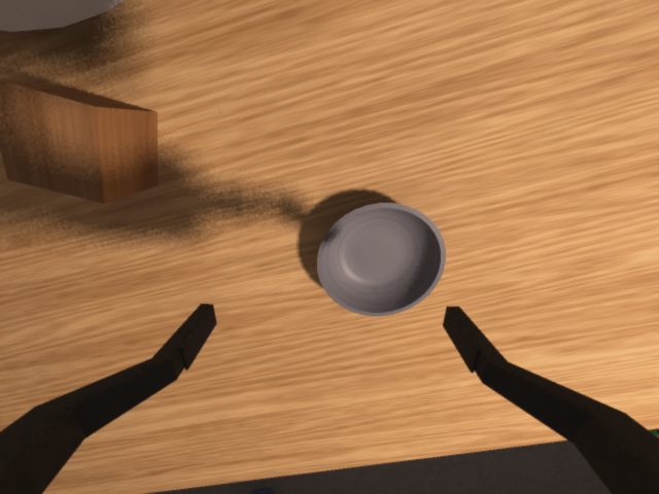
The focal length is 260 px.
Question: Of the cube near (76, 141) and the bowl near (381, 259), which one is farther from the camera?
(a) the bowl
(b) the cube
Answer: (a) the bowl

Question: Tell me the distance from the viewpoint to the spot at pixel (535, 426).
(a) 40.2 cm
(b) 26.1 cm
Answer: (b) 26.1 cm

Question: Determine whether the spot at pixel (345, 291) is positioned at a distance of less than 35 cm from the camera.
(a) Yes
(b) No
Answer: (a) Yes

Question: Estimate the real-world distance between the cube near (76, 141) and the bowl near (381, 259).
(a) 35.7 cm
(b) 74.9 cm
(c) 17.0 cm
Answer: (c) 17.0 cm

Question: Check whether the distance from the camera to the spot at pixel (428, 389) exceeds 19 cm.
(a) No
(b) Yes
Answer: (b) Yes

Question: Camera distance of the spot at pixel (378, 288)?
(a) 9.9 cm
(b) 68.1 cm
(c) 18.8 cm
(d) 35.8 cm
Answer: (c) 18.8 cm

